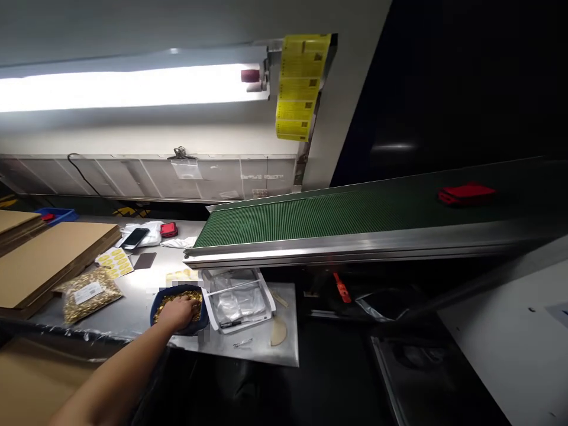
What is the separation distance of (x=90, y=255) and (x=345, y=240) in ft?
3.52

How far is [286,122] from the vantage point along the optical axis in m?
0.49

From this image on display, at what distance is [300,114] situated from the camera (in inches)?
18.50

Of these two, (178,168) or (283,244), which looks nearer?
(283,244)

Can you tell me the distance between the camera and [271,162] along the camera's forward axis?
0.74 m

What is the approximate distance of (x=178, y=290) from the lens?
0.55 meters

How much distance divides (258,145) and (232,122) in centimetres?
13.6

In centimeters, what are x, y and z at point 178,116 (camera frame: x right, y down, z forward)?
(-38.4, -46.7, 60.9)

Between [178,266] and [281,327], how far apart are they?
50.9 cm

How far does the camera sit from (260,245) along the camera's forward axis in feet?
1.69

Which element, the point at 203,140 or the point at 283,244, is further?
the point at 203,140

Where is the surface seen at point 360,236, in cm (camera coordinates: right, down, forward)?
(18.9, 7.9, 51.1)

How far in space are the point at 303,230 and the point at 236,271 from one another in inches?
14.77

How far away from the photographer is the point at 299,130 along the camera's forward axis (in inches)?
19.80

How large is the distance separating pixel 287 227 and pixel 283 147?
39.1 cm

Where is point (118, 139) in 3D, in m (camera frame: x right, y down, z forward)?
(-0.690, -0.411, 0.656)

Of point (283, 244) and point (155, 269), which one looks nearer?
point (283, 244)

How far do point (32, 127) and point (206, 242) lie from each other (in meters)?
1.01

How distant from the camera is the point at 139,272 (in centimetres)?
69.6

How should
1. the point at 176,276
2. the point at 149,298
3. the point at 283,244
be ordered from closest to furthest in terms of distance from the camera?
the point at 283,244 → the point at 149,298 → the point at 176,276

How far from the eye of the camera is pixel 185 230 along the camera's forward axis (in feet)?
3.10

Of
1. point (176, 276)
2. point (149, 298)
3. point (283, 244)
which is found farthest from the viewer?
point (176, 276)

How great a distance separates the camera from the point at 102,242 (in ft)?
2.47
